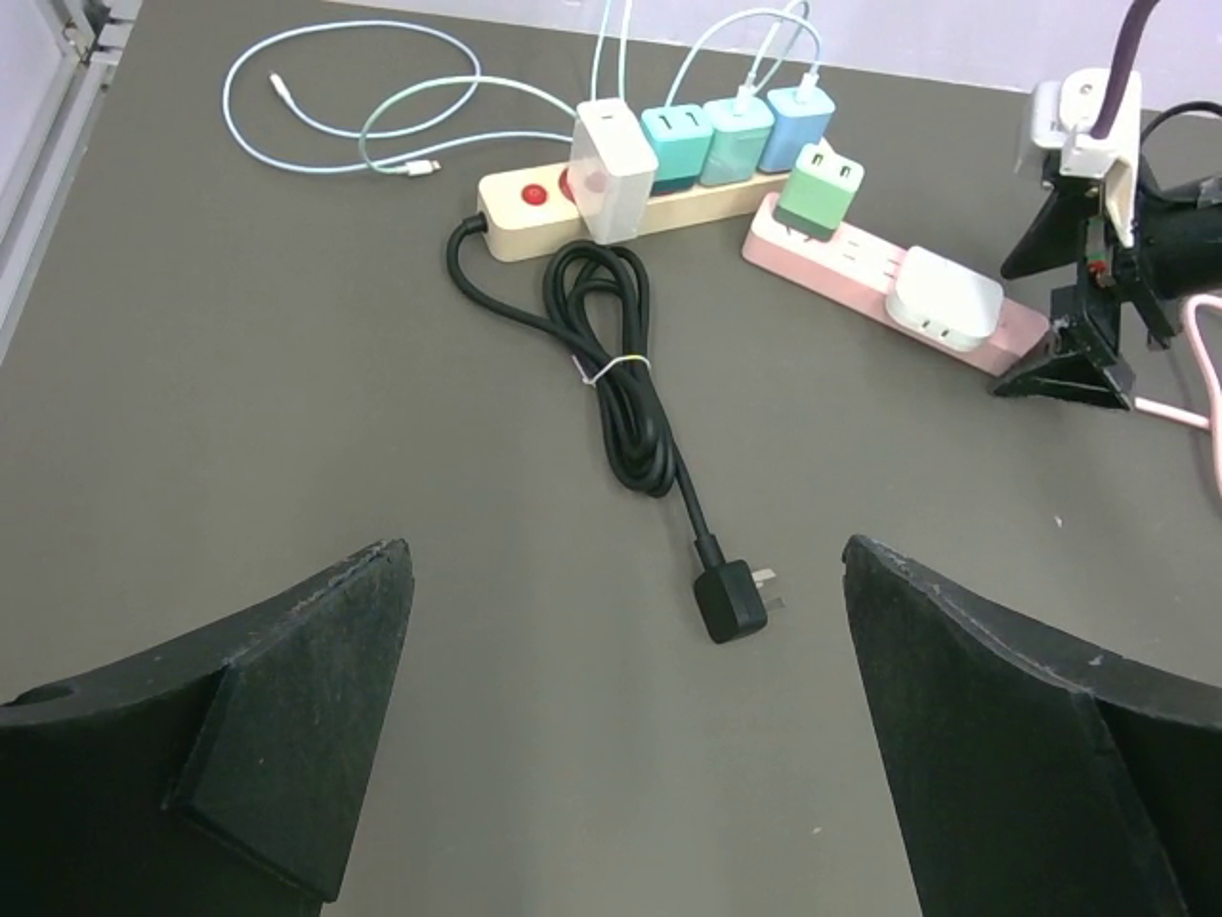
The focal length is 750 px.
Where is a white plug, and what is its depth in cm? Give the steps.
Pixel: (613, 161)
Edges: (613, 100), (613, 243)
Span in the image = 243 - 100 = 143 px
Real span ≈ 7.7 cm
Distance from the camera = focal length × real span / span in the image = 750 × 7.7 / 143 = 40.4 cm
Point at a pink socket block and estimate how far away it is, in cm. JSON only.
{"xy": [850, 268], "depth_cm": 46.8}
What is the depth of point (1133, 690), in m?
0.07
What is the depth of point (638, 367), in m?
0.41
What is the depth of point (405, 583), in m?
0.15
